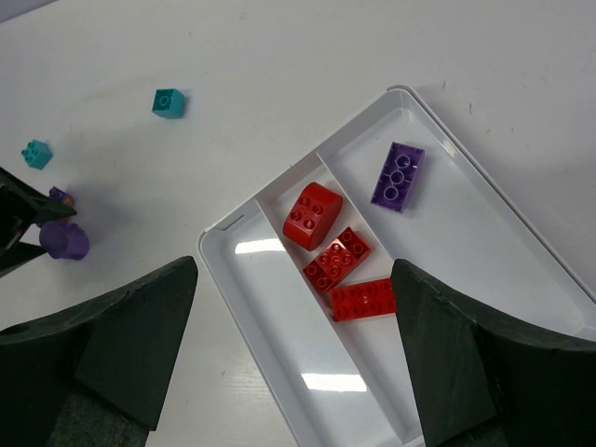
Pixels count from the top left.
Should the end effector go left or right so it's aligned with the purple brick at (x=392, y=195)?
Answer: For the purple brick at (x=392, y=195), it's right.
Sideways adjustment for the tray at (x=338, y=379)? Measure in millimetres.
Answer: I'd say 37 millimetres to the right.
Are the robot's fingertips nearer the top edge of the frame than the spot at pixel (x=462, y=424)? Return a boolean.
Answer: True.
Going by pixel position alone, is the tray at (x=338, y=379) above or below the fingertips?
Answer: The tray at (x=338, y=379) appears below the fingertips in the camera image.
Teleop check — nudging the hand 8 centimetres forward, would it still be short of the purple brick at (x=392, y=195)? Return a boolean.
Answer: true
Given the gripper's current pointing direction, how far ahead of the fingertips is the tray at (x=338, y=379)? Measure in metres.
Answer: Roughly 0.028 metres ahead of the tips.
